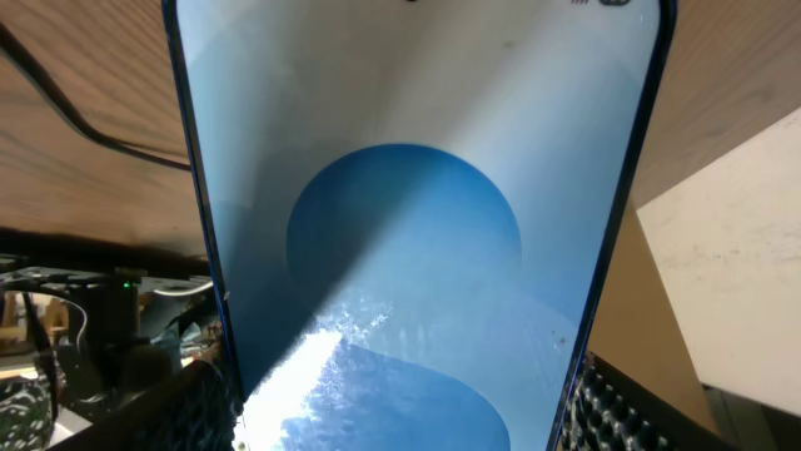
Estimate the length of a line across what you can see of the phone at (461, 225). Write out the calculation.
Actual size ≈ 7.7 cm
Opposite edges: (203, 225), (618, 225)
Size in pixels = 618 − 203 = 415 px
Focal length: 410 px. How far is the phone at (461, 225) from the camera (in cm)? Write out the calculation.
Depth = focal length × actual size / size in pixels = 410 × 7.7 / 415 = 7.6 cm
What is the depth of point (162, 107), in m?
0.216
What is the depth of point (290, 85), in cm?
6.8
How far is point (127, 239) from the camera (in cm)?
42.0
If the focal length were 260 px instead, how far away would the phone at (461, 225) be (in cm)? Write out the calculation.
Depth = focal length × actual size / size in pixels = 260 × 7.7 / 415 = 4.8 cm
